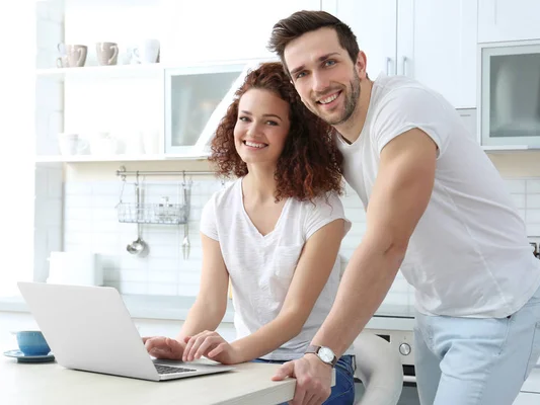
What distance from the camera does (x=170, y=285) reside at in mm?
4229

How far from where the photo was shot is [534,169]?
3.71 metres

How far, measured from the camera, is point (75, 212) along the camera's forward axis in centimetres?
441

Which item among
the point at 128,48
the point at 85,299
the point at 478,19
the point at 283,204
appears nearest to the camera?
the point at 85,299

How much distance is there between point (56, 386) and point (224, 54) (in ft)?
8.05

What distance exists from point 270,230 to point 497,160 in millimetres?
1958

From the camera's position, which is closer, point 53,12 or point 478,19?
point 478,19

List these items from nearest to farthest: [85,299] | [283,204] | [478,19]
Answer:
[85,299]
[283,204]
[478,19]

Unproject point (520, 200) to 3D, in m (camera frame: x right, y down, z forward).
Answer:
(1.11, -0.01, 3.71)

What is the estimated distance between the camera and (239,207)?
2.14 m

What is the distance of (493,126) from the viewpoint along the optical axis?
3.41 m

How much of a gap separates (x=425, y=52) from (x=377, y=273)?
6.67 feet

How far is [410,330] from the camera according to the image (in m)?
3.24

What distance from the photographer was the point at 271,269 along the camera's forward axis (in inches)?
79.9

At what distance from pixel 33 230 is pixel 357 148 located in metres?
2.70

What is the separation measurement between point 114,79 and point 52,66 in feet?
1.07

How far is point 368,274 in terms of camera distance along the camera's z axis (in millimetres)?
1662

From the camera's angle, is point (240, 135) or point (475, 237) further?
point (240, 135)

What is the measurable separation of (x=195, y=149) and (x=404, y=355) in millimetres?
1338

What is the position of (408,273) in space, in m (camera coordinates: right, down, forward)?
(0.32, 0.16, 1.91)

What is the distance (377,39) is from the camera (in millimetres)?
3545

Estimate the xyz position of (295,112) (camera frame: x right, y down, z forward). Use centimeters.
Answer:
(7, -23, 215)

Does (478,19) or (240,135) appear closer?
(240,135)
